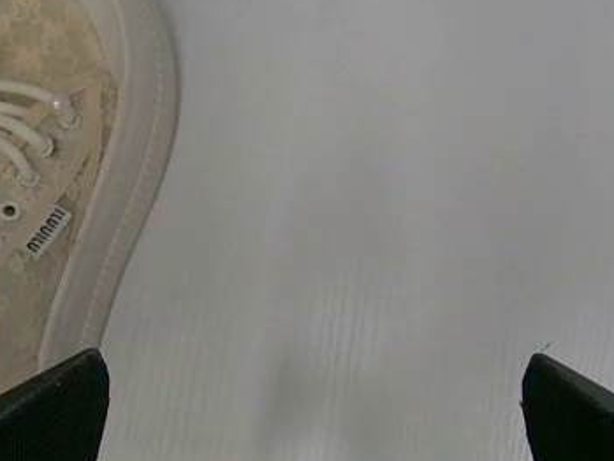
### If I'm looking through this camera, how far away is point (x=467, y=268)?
About 31.5 centimeters

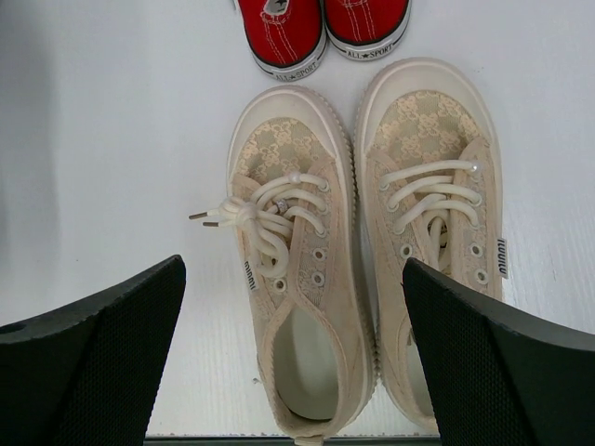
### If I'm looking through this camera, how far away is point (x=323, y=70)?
About 29.7 centimeters

